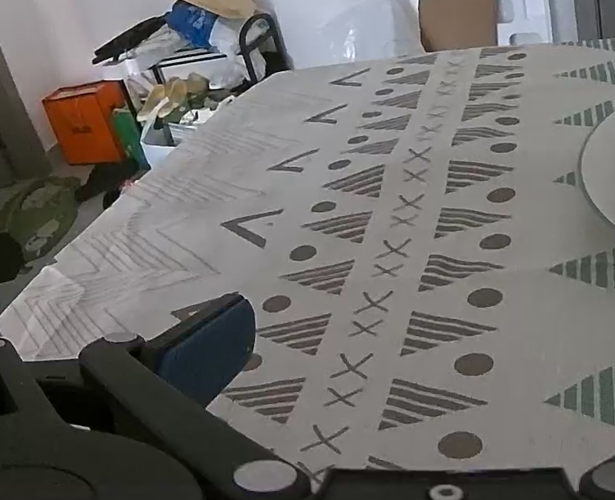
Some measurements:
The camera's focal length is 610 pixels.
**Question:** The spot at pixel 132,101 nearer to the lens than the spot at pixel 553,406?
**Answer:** No.

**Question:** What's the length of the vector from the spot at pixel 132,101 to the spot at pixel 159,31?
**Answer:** Roughly 0.30m.

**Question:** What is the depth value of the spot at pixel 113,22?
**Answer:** Roughly 2.35m.

